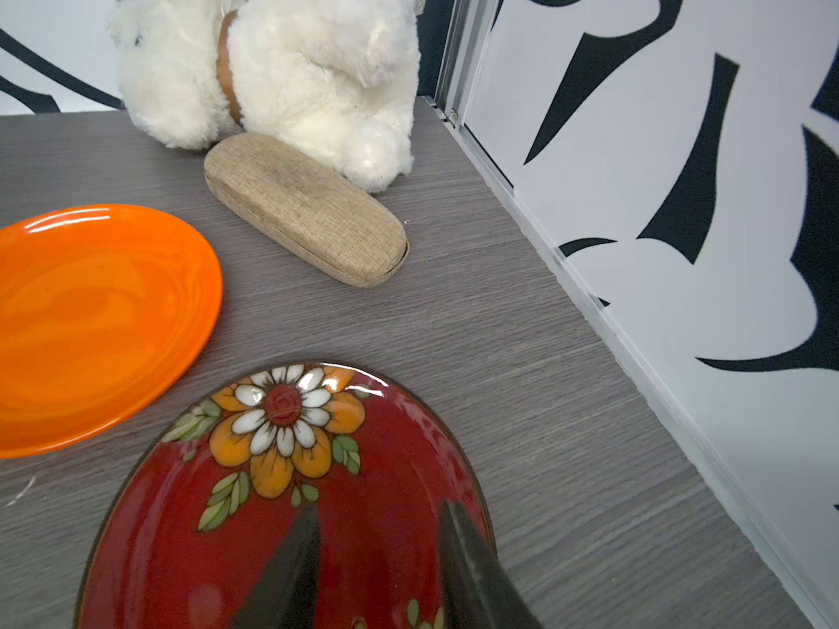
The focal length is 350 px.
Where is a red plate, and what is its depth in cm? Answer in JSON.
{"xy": [282, 478], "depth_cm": 16.3}
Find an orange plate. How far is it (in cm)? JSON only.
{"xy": [55, 326], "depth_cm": 19.6}
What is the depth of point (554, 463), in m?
0.192
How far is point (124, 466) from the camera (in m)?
0.168
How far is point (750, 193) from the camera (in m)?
0.214
